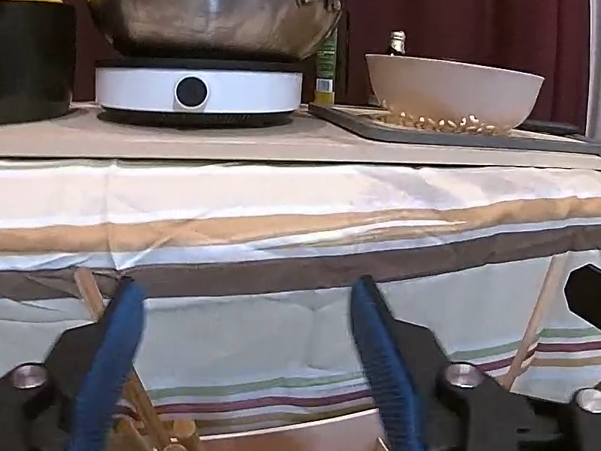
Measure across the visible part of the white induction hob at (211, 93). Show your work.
Actual size ≈ 23.1 cm
Edge pixels: (95, 91), (300, 95)
Size in pixels = √((300 − 95)² + (95 − 91)²) = 205 px
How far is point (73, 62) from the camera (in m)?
0.57
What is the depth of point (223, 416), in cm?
38.2
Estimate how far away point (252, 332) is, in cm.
36.5
